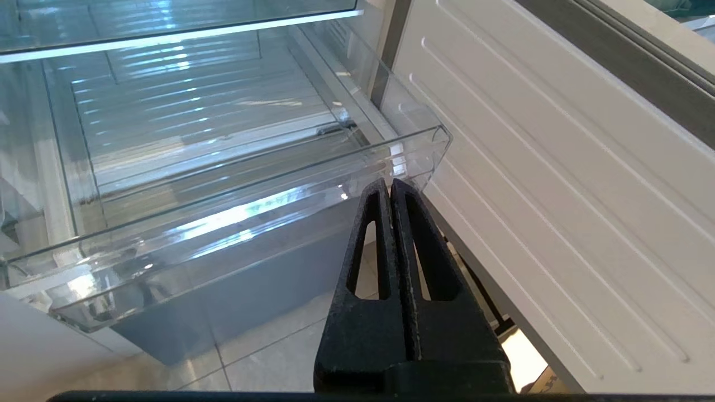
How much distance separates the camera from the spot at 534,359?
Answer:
4.1 feet
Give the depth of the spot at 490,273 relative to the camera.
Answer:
1.8 feet
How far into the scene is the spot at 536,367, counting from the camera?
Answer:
4.1 feet
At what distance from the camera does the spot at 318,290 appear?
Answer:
3.9 feet
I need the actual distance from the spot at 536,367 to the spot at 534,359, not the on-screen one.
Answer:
0.1 feet
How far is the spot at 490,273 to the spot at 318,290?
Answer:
2.5 feet
